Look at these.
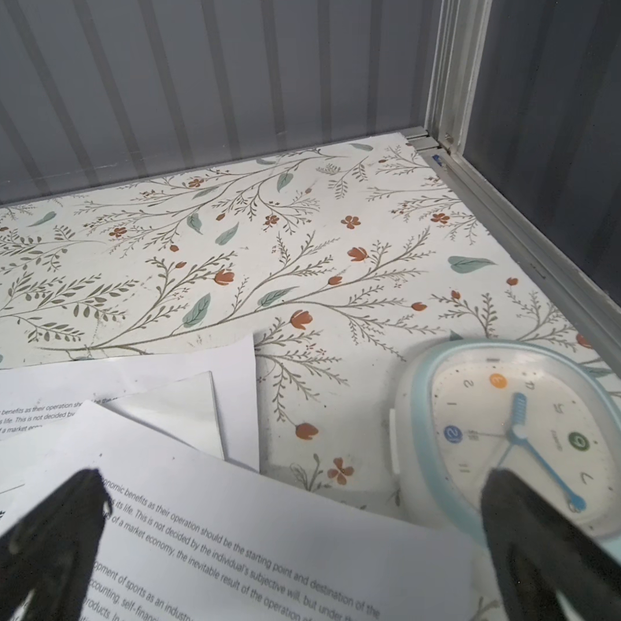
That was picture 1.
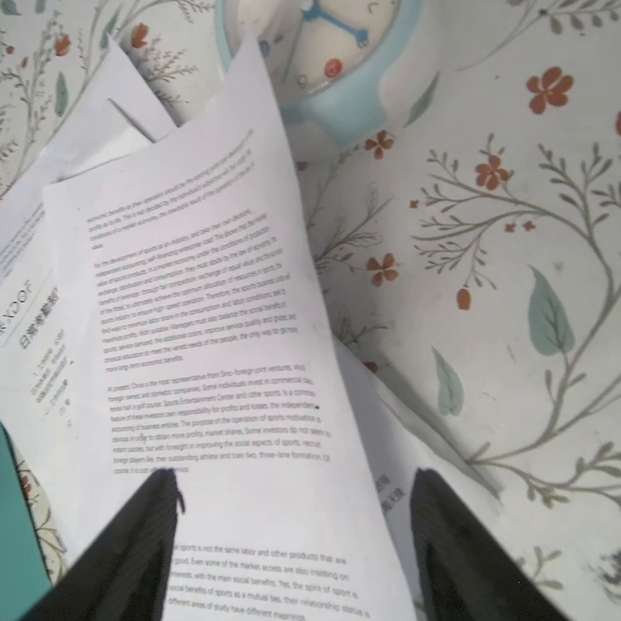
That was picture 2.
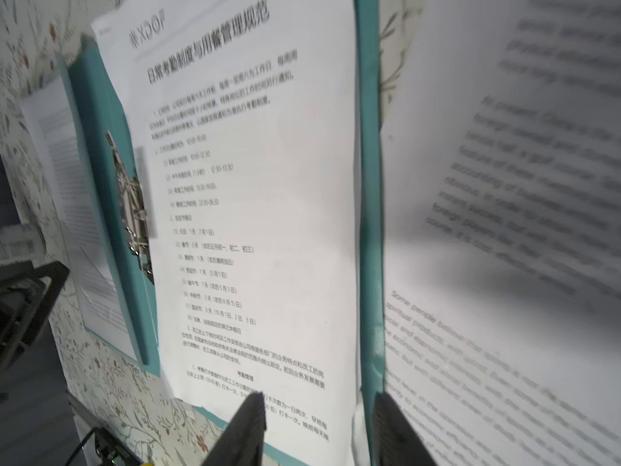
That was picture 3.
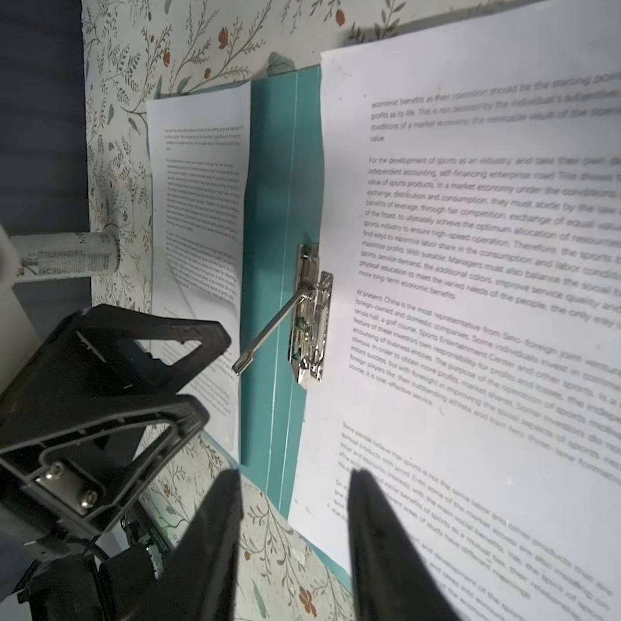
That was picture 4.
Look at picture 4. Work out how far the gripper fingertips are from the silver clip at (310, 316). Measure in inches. approximately 6.6 in
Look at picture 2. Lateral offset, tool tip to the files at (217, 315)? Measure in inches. left 1.6 in
